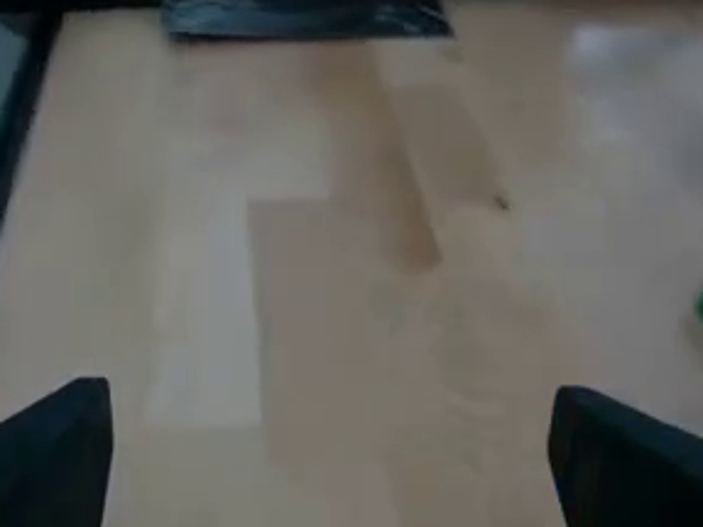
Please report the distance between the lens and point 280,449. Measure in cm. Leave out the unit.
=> 28.4
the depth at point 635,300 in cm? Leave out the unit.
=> 35.6
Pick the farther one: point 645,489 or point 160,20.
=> point 160,20
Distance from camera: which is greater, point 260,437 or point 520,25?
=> point 520,25
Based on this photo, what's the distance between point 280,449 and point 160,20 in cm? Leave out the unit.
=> 35.9
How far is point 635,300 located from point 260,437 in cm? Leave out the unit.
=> 17.5
